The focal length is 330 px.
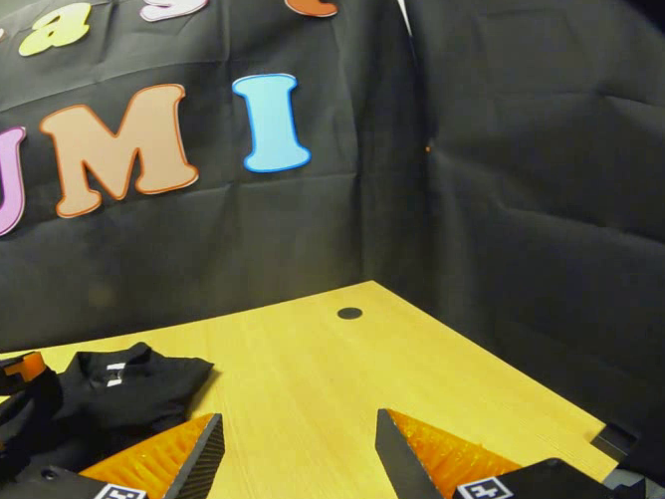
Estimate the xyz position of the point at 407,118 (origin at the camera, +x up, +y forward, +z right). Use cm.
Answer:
(45.0, 90.0, 23.2)

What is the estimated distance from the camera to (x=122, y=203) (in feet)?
2.073

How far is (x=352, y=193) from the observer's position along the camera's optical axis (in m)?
0.855

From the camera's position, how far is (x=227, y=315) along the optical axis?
0.709 meters

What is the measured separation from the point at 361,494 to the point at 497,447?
0.526ft

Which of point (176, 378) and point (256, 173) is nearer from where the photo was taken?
point (176, 378)

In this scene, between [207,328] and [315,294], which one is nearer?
[207,328]

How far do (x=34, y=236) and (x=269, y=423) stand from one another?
0.727 metres

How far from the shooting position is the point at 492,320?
878 mm

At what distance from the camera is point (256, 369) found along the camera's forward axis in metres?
0.467

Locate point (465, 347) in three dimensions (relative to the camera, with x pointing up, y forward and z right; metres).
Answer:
(-0.173, 0.496, 0.227)

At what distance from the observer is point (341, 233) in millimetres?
859

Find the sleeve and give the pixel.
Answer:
(29,411)

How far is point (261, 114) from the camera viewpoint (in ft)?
2.400

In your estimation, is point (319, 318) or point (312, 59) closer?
point (319, 318)

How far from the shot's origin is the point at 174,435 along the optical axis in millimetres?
100

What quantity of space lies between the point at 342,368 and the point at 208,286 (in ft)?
1.421

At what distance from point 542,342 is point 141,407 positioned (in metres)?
0.923
